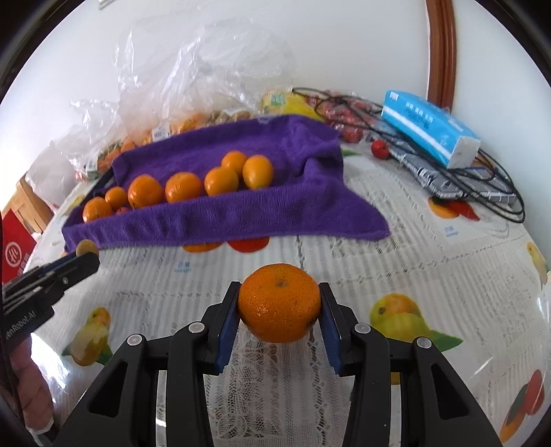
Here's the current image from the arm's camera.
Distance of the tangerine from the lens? approximately 9.1 cm
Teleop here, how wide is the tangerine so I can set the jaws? approximately 4.0 cm
